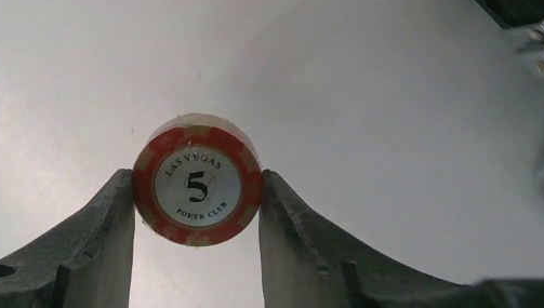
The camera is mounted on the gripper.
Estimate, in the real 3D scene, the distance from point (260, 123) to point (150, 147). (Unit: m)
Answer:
Roughly 0.072 m.
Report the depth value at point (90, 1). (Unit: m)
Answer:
Roughly 0.178 m.
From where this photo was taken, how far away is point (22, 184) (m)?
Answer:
Roughly 0.188 m.
